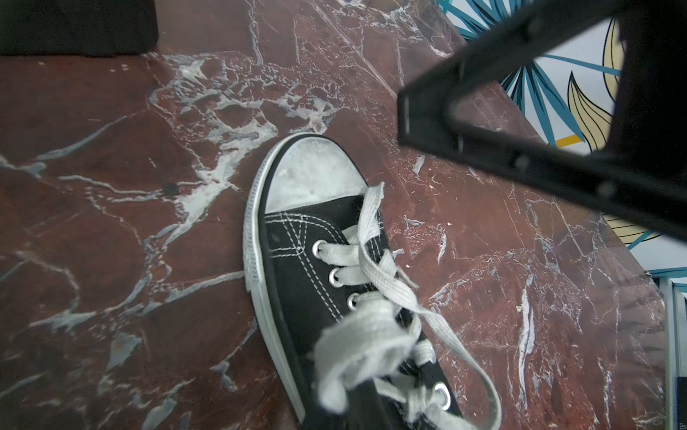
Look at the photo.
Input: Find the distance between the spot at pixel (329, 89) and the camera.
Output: Its depth is about 24.4 cm.
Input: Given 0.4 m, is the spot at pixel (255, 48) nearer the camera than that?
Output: Yep.
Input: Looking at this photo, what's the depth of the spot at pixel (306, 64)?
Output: Close to 24.6 cm.
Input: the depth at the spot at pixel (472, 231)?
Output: I'd estimate 25.2 cm.
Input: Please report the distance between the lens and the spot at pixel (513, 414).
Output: 18.4 cm from the camera.
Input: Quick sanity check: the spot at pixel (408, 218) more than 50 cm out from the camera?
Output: Nope.
